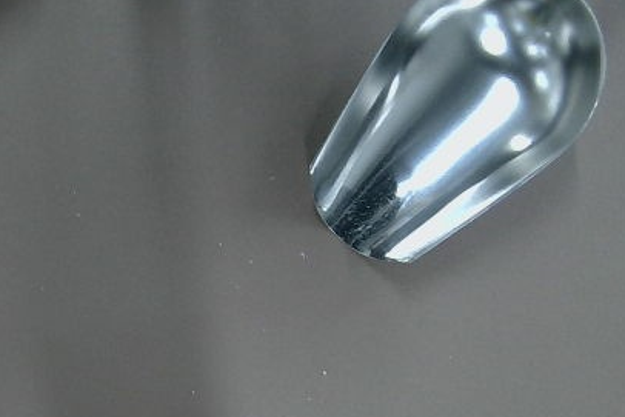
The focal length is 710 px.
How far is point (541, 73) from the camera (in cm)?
33.9
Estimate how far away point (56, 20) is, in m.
0.381
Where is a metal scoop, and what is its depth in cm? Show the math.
Position in the image: (464, 102)
Edges: (397, 24), (561, 153)
Span in the image = √((561 − 397)² + (153 − 24)²) = 209 px
Actual span ≈ 9.9 cm
Depth = focal length × actual span ÷ span in the image = 710 × 9.9 ÷ 209 = 33.6 cm
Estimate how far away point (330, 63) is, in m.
0.372
